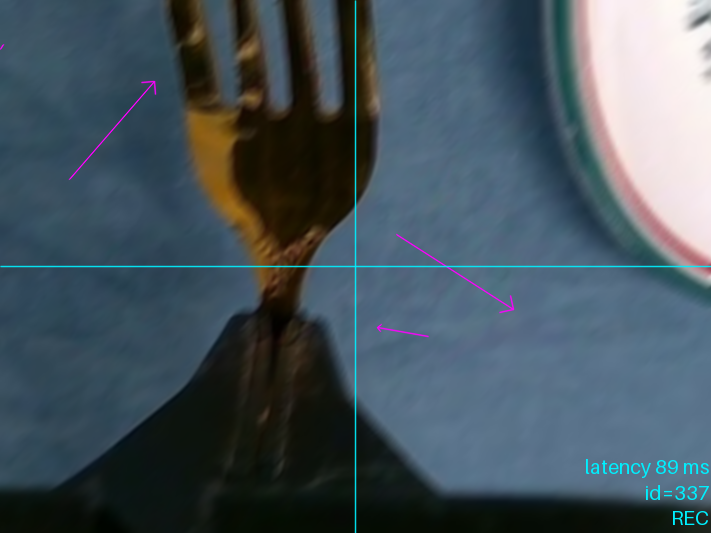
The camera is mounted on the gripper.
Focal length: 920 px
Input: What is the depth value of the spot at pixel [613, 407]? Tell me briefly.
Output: Looks like 0.261 meters.
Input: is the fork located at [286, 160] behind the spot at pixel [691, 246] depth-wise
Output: No.
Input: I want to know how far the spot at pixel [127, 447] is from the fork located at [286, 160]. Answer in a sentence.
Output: I get 0.051 meters.
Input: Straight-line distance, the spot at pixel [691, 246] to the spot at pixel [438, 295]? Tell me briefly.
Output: ~0.060 meters
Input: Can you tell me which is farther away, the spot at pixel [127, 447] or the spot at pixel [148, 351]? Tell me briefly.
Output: the spot at pixel [148, 351]
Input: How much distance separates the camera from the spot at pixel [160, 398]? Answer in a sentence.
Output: I'd estimate 0.208 meters.
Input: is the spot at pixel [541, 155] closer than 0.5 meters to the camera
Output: Yes.
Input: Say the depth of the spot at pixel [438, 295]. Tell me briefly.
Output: Roughly 0.220 meters.
